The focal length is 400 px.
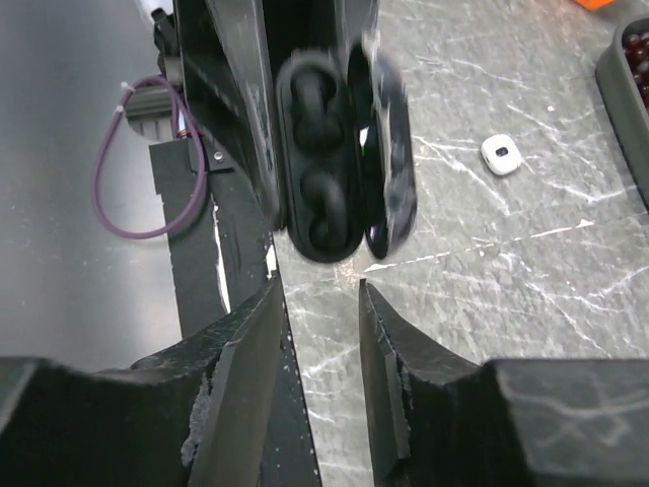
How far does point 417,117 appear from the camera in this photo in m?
0.549

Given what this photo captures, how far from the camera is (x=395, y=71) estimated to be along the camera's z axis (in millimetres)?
114

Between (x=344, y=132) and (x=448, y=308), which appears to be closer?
(x=344, y=132)

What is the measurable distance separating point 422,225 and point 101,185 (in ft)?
1.285

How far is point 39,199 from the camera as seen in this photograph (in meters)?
0.454

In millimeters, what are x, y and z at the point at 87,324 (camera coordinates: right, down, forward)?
(-263, 89, 427)

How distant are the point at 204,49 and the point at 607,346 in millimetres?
566

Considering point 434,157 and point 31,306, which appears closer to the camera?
point 31,306

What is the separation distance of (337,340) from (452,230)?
0.203 metres

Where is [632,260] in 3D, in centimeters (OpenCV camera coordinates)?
(40.7, 2.5, 53.4)

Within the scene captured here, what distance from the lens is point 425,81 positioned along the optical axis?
22.26 inches

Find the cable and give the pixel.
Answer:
(98, 178)

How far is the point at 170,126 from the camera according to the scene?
495 mm

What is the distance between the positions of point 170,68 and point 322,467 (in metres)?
0.439

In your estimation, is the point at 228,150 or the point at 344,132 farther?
the point at 228,150

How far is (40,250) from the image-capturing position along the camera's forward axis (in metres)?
0.440

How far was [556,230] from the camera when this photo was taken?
53.1cm

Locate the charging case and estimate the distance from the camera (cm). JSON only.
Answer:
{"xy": [325, 152], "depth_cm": 12.7}

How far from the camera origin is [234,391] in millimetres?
77
